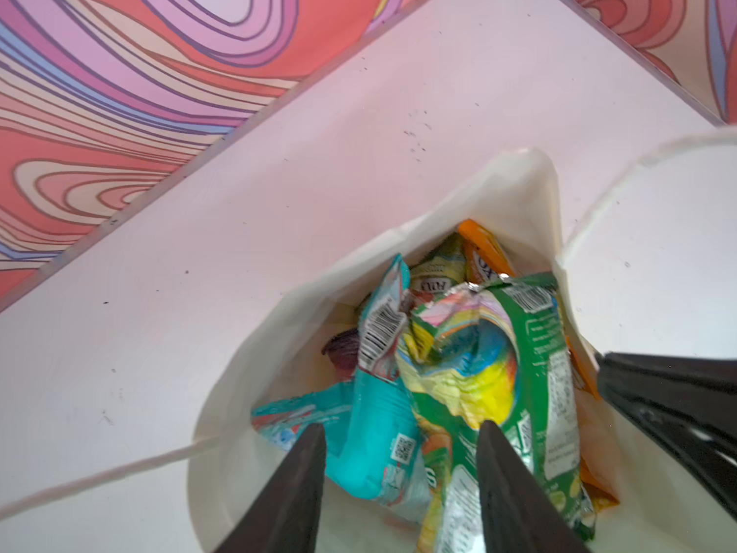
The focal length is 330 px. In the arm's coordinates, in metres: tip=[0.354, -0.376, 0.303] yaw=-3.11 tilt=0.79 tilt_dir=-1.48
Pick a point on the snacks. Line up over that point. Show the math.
Snacks: at (457, 366)
Spot straight below the gripper: (403, 413)
Gap right in the picture ≈ 0.026 m
Gap up in the picture ≈ 0.021 m
Picture right, in the arm's axes = (cos(yaw), sin(yaw)) = (cos(-3.11), sin(-3.11)) = (-1.000, -0.032)
Picture up, in the arm's axes = (-sin(yaw), cos(yaw)) = (0.032, -1.000)
Move = gap right * picture right + gap up * picture up = 0.026 * (-1.000, -0.032) + 0.021 * (0.032, -1.000) = (-0.025, -0.022) m
Target = tip + move = (0.354, -0.376) + (-0.025, -0.022) = (0.329, -0.398) m
Distance to move = sqrt((-0.025)^2 + (-0.022)^2) = 0.033 m
Lined up already (within 0.02 m)? 0.033 >= 0.02, so no
